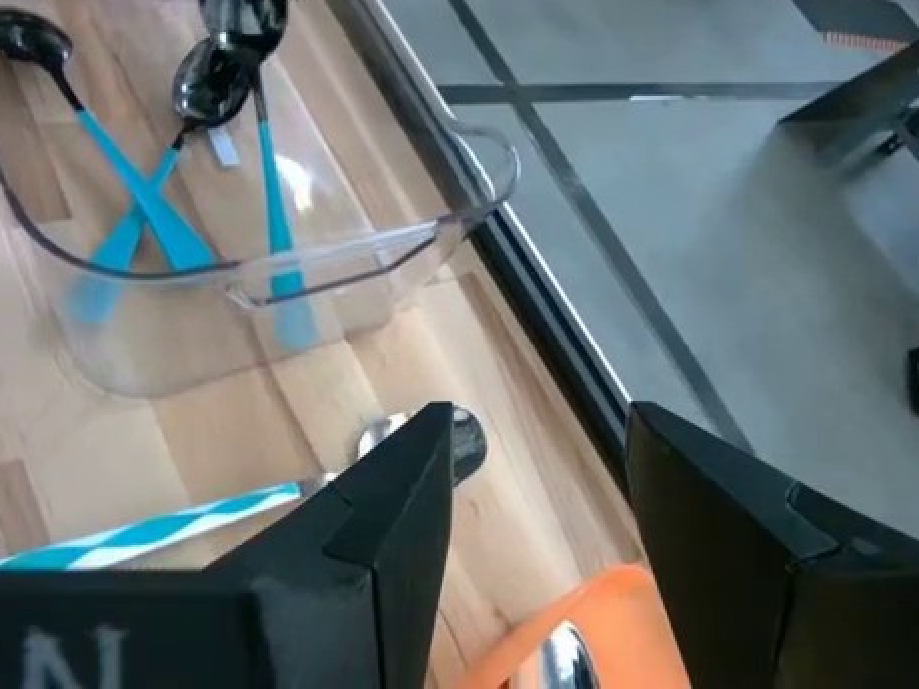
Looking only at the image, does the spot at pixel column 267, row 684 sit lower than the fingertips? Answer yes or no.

yes

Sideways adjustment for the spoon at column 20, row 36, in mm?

left: 227 millimeters

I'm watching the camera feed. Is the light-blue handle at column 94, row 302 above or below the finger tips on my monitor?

above

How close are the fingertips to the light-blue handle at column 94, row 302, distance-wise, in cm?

about 23.3 centimeters

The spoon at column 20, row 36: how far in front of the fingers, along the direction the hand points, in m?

about 0.224 meters

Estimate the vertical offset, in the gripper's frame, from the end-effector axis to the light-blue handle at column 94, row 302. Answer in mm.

down: 29 millimeters

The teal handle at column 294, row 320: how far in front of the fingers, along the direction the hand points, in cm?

about 18.3 centimeters

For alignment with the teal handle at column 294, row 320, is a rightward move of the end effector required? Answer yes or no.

no

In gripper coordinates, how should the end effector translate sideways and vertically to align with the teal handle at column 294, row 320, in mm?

left: 102 millimeters and down: 48 millimeters

